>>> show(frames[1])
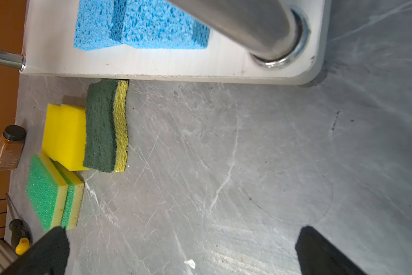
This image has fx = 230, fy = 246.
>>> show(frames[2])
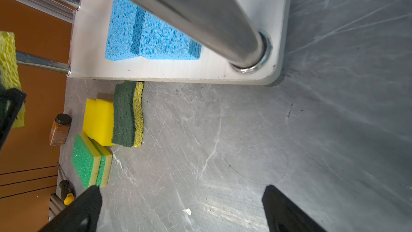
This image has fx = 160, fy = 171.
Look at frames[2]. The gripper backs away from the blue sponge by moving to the right.
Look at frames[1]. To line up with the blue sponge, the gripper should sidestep left.
